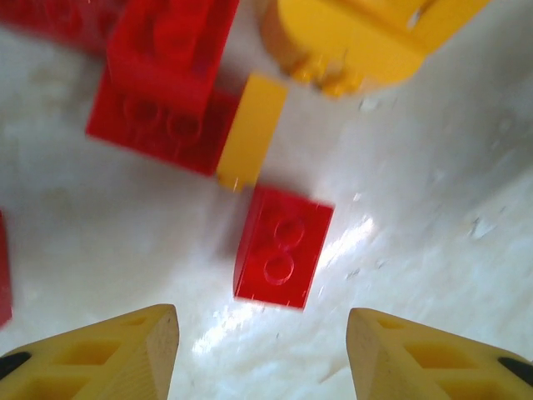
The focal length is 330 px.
how far to the red brick from the fingertips
(in cm) Roughly is fine.
Answer: 5 cm
